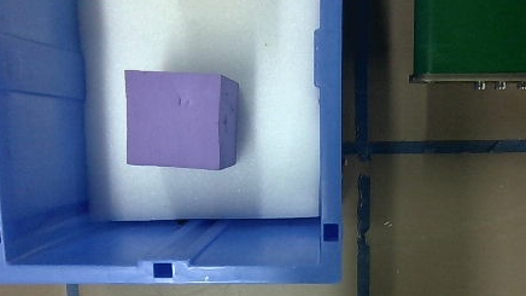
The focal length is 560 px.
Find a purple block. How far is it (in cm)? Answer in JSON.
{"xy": [181, 115], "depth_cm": 35.2}
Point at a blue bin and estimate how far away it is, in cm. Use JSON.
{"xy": [41, 236], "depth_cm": 36.0}
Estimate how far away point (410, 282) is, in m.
0.456
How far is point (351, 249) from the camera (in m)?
0.453
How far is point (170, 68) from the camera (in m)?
0.399
